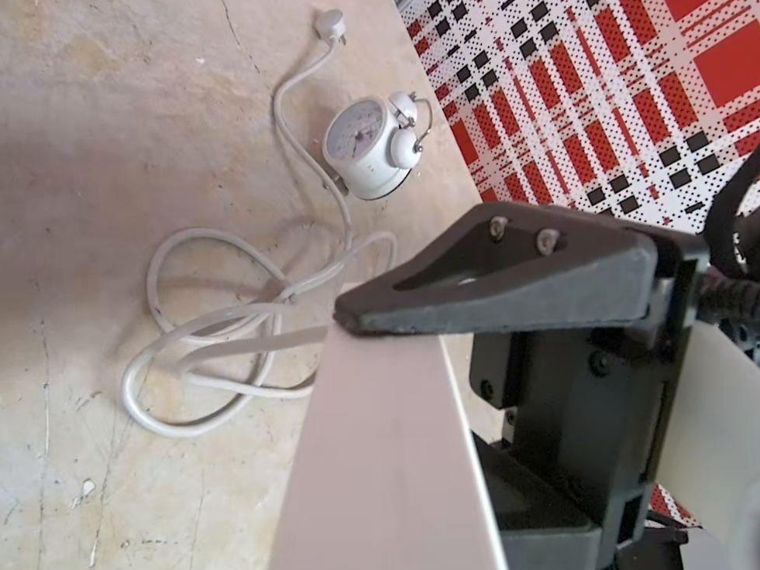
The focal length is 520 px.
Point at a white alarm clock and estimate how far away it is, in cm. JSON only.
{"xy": [375, 148], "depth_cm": 47.3}
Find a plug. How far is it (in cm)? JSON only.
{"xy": [328, 22], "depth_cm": 59.1}
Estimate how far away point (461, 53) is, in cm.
82.6
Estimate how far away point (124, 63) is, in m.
0.393
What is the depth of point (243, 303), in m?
0.398
